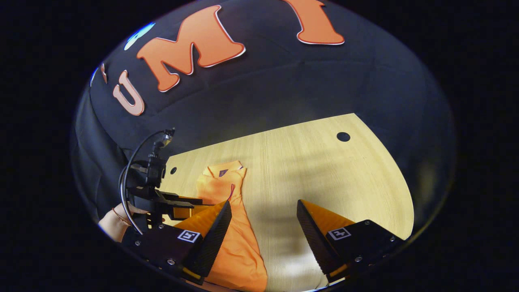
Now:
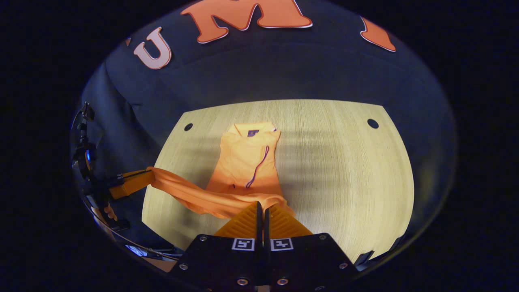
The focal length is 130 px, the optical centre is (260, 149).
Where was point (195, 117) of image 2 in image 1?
[178, 160]
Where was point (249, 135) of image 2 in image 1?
[220, 175]
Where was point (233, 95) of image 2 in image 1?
[205, 138]
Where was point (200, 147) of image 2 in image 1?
[183, 188]
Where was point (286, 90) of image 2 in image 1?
[248, 125]
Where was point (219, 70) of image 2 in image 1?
[185, 118]
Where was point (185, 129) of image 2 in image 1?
[170, 173]
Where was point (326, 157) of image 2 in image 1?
[290, 186]
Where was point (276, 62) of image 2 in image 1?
[228, 102]
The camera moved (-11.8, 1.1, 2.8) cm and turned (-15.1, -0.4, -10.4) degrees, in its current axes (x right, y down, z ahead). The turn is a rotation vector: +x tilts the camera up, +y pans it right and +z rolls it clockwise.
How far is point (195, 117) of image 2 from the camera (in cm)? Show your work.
In image 1: (178, 160)
Lens distortion: too large to triangulate
Depth ≈ 62.2 cm
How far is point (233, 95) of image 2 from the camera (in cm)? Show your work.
In image 1: (205, 138)
Lens distortion: too large to triangulate
Depth ≈ 53.8 cm
